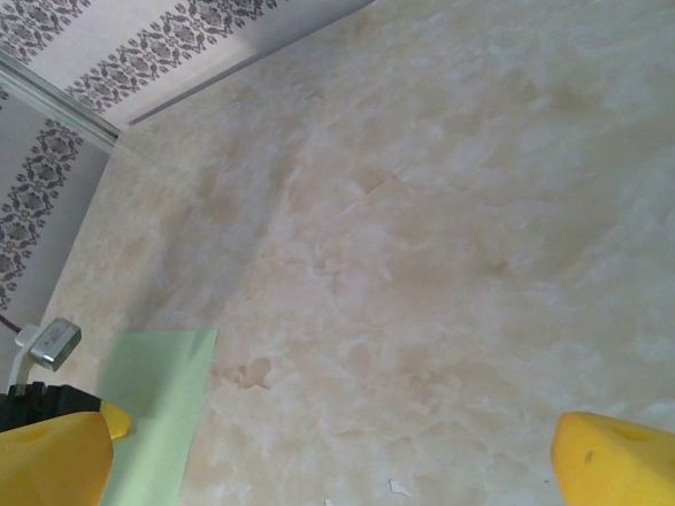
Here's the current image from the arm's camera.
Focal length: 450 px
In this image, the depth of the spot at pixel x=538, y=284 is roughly 28 cm.
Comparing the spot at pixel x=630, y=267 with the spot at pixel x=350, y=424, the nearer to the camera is the spot at pixel x=630, y=267.
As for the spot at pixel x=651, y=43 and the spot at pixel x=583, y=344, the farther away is the spot at pixel x=651, y=43.
